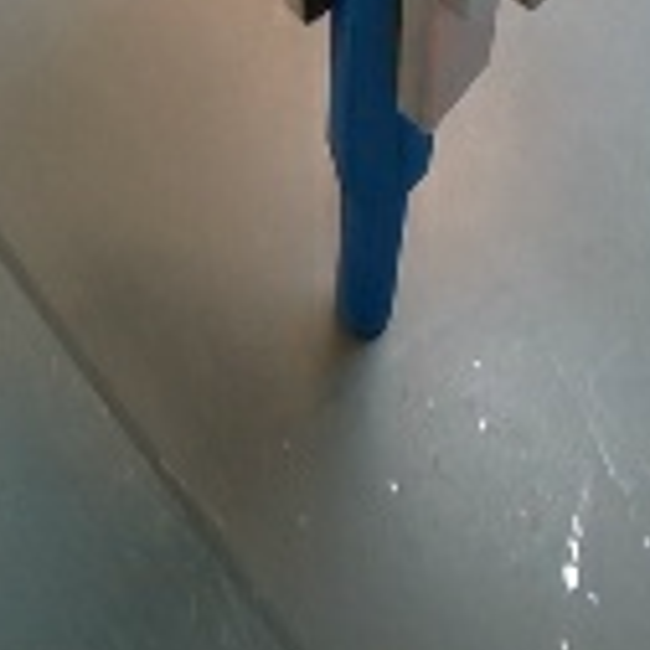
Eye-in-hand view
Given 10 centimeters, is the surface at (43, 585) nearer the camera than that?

no

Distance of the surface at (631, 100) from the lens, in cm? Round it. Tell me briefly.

From the viewpoint of this photo, the surface at (631, 100) is 24 centimeters away.

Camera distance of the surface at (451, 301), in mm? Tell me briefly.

The z-distance from the camera to the surface at (451, 301) is 215 millimeters.

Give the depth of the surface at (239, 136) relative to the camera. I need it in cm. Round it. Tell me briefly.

Looking through the camera, the surface at (239, 136) is about 23 centimeters away.

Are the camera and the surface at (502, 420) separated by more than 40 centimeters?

no

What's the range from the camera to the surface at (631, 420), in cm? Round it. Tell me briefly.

The range from the camera to the surface at (631, 420) is 21 centimeters.

